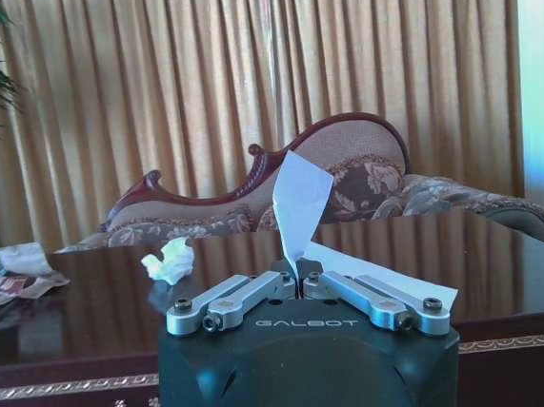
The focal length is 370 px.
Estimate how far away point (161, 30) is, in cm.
241.4
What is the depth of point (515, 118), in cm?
247.5
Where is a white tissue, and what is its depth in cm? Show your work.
Pixel: (177, 264)
Endpoints: (150, 276), (192, 250)
Size in the image = sqrt((192 - 150)^2 + (276 - 250)^2) = 49 px
Physical size: about 7.7 cm
Depth = focal length * physical size / size in the image = 370 * 7.7 / 49 = 58.1 cm
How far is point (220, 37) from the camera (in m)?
2.422
